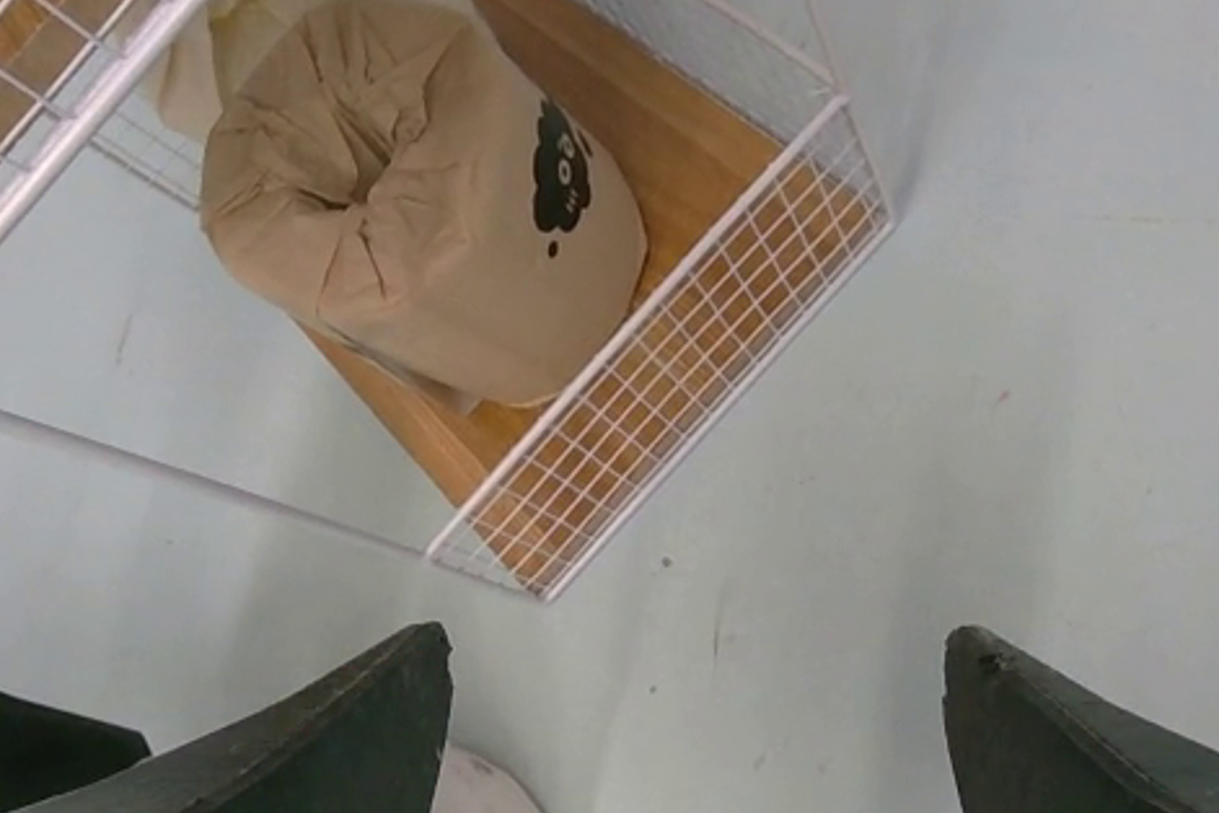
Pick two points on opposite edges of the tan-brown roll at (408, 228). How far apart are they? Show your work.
Real size ≈ 9.5 cm
Edge pixels: (320, 330), (532, 86)
Size in pixels = √((532 − 320)² + (330 − 86)²) = 323 px
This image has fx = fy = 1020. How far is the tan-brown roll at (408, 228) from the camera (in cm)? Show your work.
Depth = focal length × real size / size in pixels = 1020 × 9.5 / 323 = 30.0 cm
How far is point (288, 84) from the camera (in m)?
0.304
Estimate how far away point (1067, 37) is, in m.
0.355
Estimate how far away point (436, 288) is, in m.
0.287
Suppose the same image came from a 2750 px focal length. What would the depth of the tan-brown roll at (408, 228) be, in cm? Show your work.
Depth = focal length × real size / size in pixels = 2750 × 9.5 / 323 = 80.9 cm
